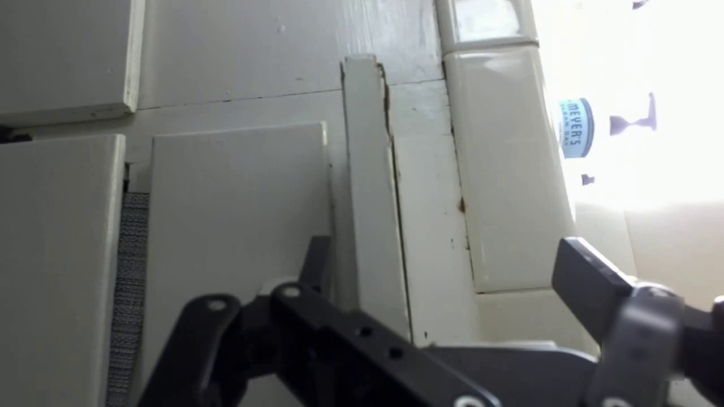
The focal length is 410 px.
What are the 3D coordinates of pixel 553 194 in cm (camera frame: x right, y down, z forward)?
(11.1, -0.6, 24.5)

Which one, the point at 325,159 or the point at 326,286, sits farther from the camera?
the point at 325,159

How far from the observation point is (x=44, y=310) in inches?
9.31

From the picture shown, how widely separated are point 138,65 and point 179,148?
0.077 m

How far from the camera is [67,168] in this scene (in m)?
0.256

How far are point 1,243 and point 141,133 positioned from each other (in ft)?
0.336

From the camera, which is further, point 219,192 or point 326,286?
point 219,192

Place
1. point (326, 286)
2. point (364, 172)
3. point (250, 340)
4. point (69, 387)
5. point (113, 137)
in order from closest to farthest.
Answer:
point (250, 340) < point (326, 286) < point (364, 172) < point (69, 387) < point (113, 137)

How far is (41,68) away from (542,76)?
13.12 inches

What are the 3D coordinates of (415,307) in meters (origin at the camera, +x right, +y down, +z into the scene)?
(0.029, 0.059, 0.240)

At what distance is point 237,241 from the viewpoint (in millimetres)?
246

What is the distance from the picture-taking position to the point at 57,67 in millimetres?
281

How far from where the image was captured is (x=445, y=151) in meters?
0.259

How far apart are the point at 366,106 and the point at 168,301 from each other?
16.1 cm

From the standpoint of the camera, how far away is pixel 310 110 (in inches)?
10.80

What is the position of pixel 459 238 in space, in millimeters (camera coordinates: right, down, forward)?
(56, 20, 246)

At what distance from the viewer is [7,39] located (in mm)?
289

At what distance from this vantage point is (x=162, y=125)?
0.279m

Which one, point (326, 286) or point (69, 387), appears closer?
point (326, 286)

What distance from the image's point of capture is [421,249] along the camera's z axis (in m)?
0.247

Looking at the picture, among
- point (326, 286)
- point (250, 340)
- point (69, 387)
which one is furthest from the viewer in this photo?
point (69, 387)

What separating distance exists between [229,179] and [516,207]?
17.3 cm

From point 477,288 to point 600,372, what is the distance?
163 mm
